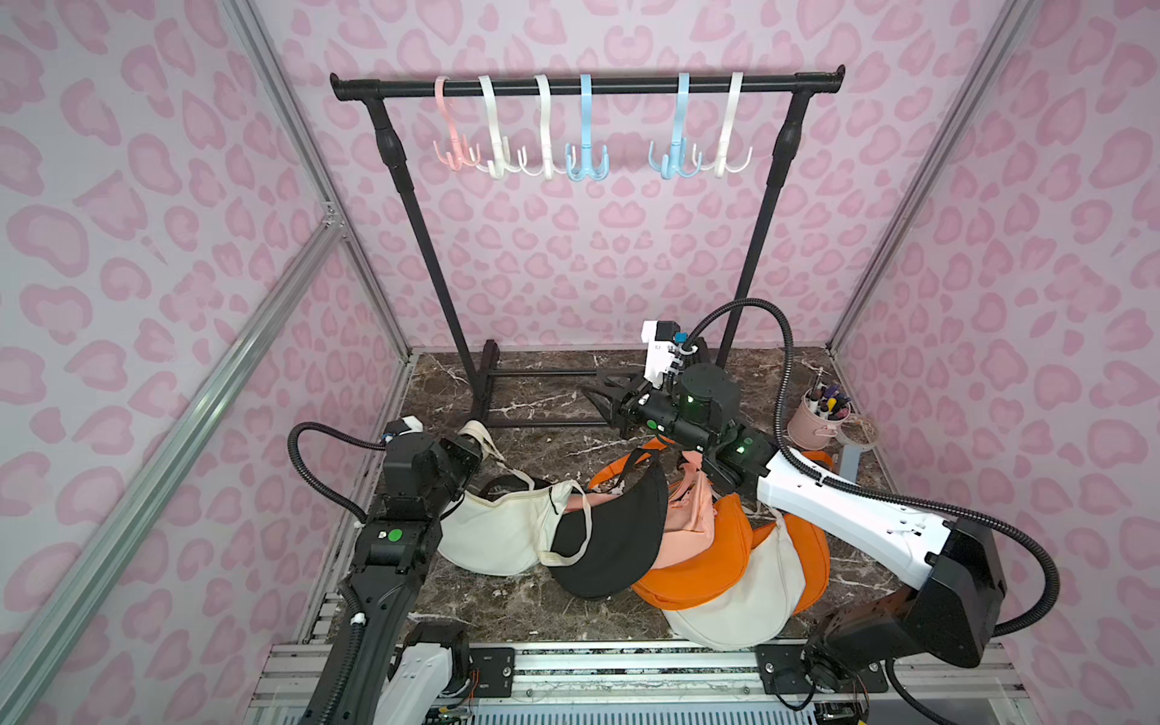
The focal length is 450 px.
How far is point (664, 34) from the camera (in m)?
0.751
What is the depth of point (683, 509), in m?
0.884
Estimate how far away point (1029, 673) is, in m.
0.724
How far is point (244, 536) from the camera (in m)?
0.730
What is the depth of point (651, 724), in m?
0.707
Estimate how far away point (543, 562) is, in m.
0.823
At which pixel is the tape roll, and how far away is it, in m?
(860, 431), 1.059 m
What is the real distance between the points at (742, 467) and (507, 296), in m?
0.798
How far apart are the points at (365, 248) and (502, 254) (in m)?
0.306
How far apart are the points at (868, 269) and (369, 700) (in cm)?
121.7
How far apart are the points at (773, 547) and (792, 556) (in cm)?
3.6
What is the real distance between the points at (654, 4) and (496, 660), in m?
1.101
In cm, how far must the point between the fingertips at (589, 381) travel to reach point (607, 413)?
6.2
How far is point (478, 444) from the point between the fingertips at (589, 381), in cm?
21.4
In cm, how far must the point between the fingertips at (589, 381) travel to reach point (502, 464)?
21.6
